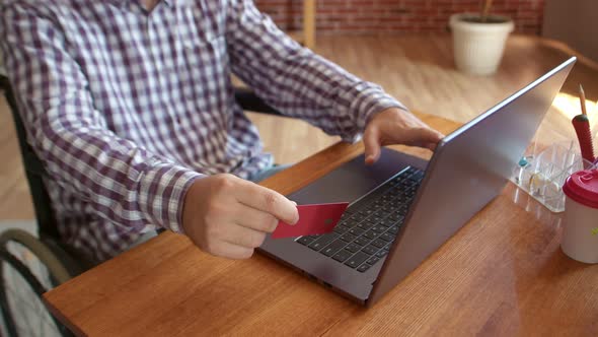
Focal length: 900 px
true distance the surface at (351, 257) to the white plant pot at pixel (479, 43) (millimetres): 2431
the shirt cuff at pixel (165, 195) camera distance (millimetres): 972
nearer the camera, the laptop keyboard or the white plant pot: laptop keyboard
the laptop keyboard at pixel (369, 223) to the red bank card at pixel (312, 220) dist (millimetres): 113
